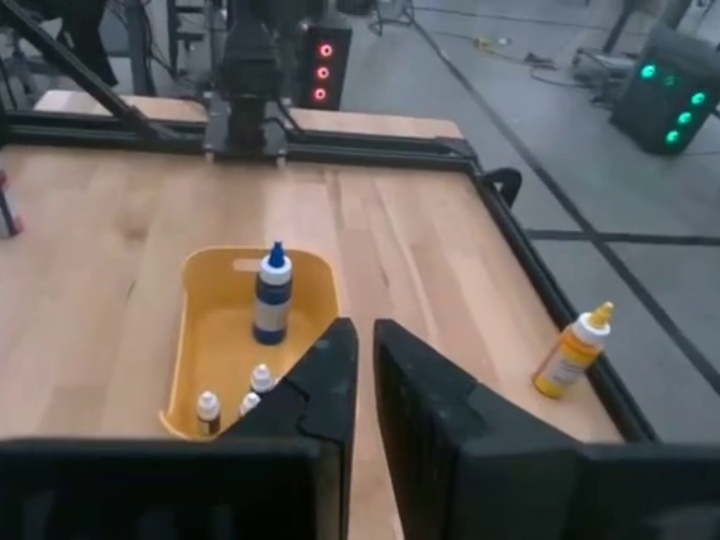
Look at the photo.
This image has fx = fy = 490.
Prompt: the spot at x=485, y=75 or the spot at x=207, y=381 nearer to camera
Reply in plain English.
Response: Of the spot at x=485, y=75 and the spot at x=207, y=381, the camera is closer to the spot at x=207, y=381.

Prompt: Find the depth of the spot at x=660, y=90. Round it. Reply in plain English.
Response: Relative to the camera, the spot at x=660, y=90 sits at a depth of 3.3m.

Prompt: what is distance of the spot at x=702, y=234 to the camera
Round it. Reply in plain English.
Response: The image puts the spot at x=702, y=234 at a depth of 2.6m.

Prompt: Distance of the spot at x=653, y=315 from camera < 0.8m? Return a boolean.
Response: false

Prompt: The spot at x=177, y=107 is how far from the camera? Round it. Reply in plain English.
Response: The distance between the camera and the spot at x=177, y=107 comes out to 0.8m.

